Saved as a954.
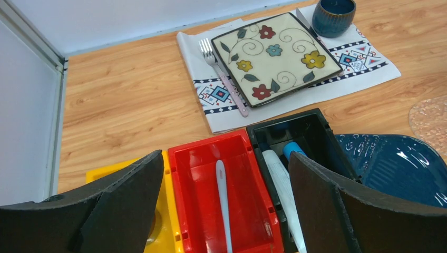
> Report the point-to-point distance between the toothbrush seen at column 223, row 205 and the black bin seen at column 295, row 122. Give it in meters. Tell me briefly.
About 0.169m, straight-line.
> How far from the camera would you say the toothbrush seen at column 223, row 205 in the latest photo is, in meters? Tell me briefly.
About 0.338m from the camera.
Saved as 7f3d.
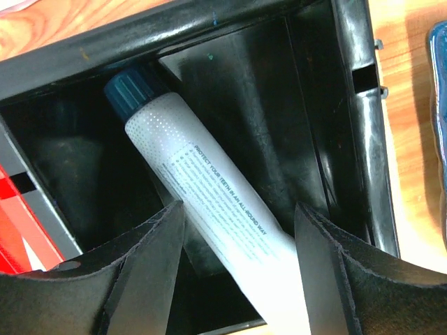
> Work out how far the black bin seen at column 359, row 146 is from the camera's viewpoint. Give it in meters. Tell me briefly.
It's roughly 0.094m from the lens.
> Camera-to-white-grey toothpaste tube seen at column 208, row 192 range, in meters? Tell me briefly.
Roughly 0.140m.
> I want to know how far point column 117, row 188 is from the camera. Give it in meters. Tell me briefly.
Close to 0.145m.
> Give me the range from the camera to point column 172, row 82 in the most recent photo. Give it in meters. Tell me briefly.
I'd say 0.163m.
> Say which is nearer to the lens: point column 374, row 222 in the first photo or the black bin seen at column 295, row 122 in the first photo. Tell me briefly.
Should be point column 374, row 222 in the first photo.
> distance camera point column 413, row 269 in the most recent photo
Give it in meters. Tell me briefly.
Its depth is about 0.069m.
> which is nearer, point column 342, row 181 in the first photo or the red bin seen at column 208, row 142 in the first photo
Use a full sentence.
Point column 342, row 181 in the first photo is the nearer one.
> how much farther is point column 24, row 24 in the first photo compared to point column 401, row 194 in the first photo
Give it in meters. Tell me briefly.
Roughly 0.146m farther from the camera.
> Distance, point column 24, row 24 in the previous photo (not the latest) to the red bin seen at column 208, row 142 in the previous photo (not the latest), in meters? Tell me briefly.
Roughly 0.501m.
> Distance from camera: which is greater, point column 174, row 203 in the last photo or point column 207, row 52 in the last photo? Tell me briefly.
Looks like point column 207, row 52 in the last photo.
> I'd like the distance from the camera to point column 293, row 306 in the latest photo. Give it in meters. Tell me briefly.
It's roughly 0.143m from the lens.
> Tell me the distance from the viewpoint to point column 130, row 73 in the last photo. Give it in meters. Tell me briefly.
About 0.136m.
